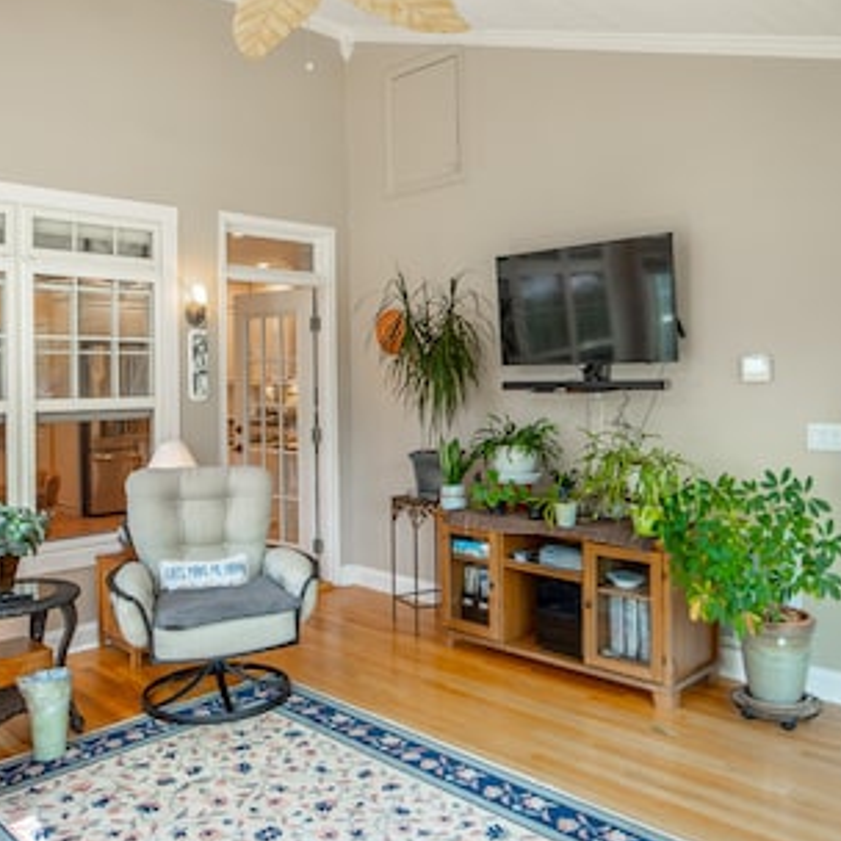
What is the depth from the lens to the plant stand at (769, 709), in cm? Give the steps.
Opposite edges: (732, 702), (821, 712)
Real size across the view ≈ 36.9 cm
Size in pixels = sqrt((821 - 732)^2 + (712 - 702)^2) = 90 px
Focal length ≈ 840 px
Distance = focal length * real size / size in pixels = 840 * 36.9 / 90 = 344.4 cm
